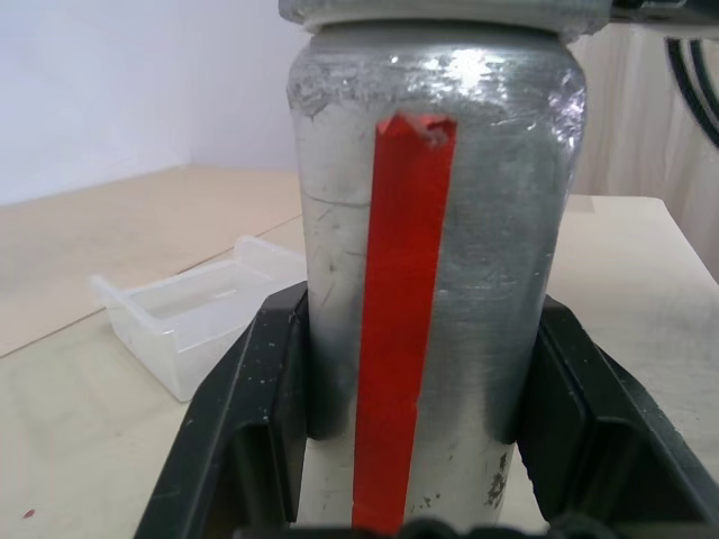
Question: Between point (187,259) and point (320,82), which is at greater depth?
Answer: point (187,259)

Question: What's the depth of point (549,328) in this frame? Measure in centimetres.
Answer: 7.3 centimeters

Question: Please report the distance between the lens and point (411,367). Measure in centimetres.
Answer: 6.5 centimeters

Question: How far off is point (320,82) from point (411,367)? Measure in centimetres.
Answer: 4.3 centimeters

Question: distance from camera to point (396,386)? Measure in centimetres.
Answer: 6.6 centimeters

Question: What distance is point (92,505) from the camera at? Measure in centimetres.
Answer: 15.8 centimeters

